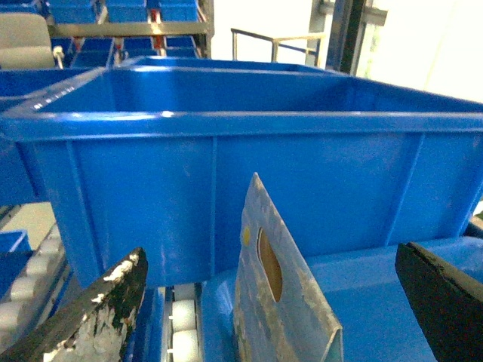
Input: does the gripper need to shift left to line up with the deep blue bin seen at [158, 148]
Output: yes
Input: What depth would a depth sensor at the camera report for the deep blue bin seen at [158, 148]?
Output: approx. 22.3 centimeters
